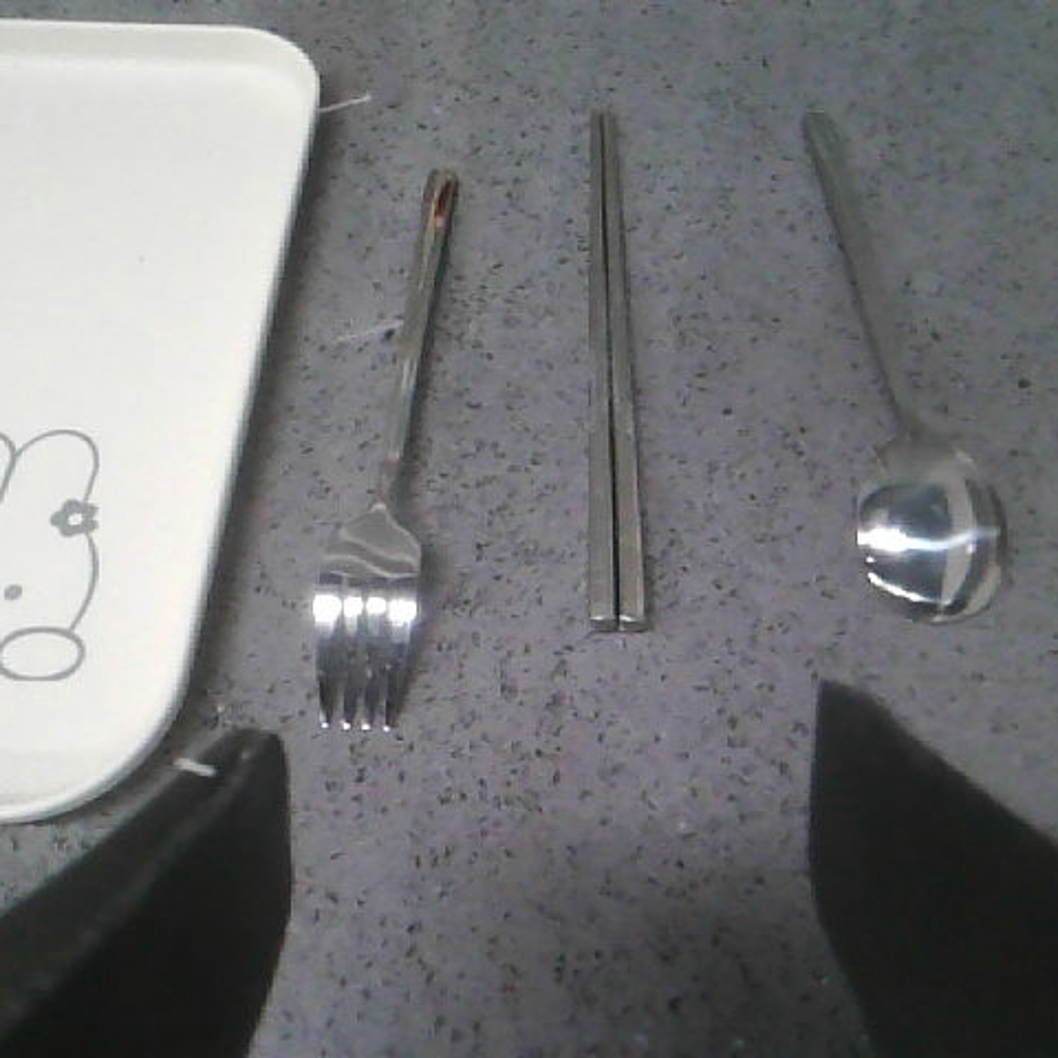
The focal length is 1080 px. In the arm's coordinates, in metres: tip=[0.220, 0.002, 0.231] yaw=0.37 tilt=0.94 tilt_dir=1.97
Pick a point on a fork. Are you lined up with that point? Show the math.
Fork: pixel (382, 505)
Spot straight below the gripper: (585, 998)
Gap right in the picture ≈ -0.049 m
Gap up in the picture ≈ 0.117 m
Picture right, in the arm's axes = (cos(yaw), sin(yaw)) = (cos(0.37), sin(0.37)) = (0.932, 0.362)
Picture up, in the arm's axes = (-sin(yaw), cos(yaw)) = (-0.362, 0.932)
Move = gap right × picture right + gap up × picture up = -0.049 × (0.932, 0.362) + 0.117 × (-0.362, 0.932) = (-0.088, 0.091) m
Target = tip + move = (0.220, 0.002) + (-0.088, 0.091) = (0.132, 0.093) m
Length of the move = √((-0.088)² + 0.091²) = 0.127 m
Lined up (within 0.02 m)? 0.127 ≥ 0.02, so no
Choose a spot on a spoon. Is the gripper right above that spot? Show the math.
Spoon: pixel (904, 419)
Spot straight below the gripper: (585, 998)
Gap right in the picture ≈ 0.091 m
Gap up in the picture ≈ 0.143 m
Picture right, in the arm's axes = (cos(yaw), sin(yaw)) = (cos(0.37), sin(0.37)) = (0.932, 0.362)
Picture up, in the arm's axes = (-sin(yaw), cos(yaw)) = (-0.362, 0.932)
Move = gap right × picture right + gap up × picture up = 0.091 × (0.932, 0.362) + 0.143 × (-0.362, 0.932) = (0.033, 0.166) m
Target = tip + move = (0.220, 0.002) + (0.033, 0.166) = (0.253, 0.168) m
Length of the move = √(0.033² + 0.166²) = 0.169 m
Lined up (within 0.02 m)? 0.169 ≥ 0.02, so no
